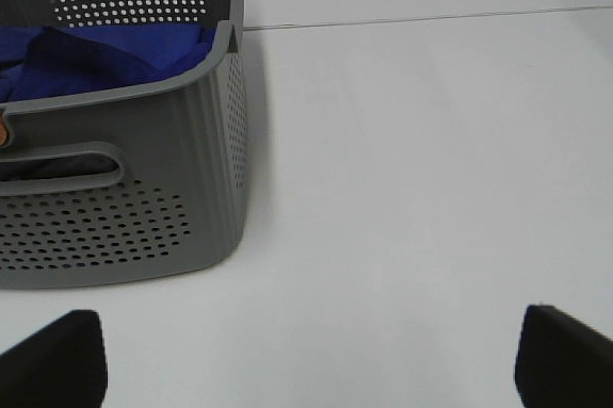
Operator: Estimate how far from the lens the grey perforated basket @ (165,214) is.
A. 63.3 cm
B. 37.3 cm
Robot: B. 37.3 cm
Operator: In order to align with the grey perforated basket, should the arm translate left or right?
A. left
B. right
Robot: A. left
